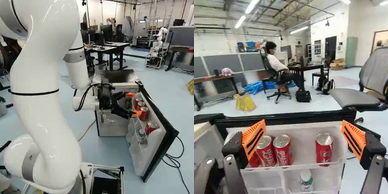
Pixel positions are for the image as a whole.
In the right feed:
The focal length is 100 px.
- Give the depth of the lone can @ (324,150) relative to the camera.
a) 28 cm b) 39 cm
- a)
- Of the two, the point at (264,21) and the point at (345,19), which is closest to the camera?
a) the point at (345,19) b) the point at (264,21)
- a)
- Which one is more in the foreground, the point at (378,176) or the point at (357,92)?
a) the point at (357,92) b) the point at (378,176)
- b)
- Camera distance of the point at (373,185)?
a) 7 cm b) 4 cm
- a)
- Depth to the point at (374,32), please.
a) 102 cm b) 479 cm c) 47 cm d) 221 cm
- b)
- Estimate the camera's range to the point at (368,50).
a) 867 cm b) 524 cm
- b)
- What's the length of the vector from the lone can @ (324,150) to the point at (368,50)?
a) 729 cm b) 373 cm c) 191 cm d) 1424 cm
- a)
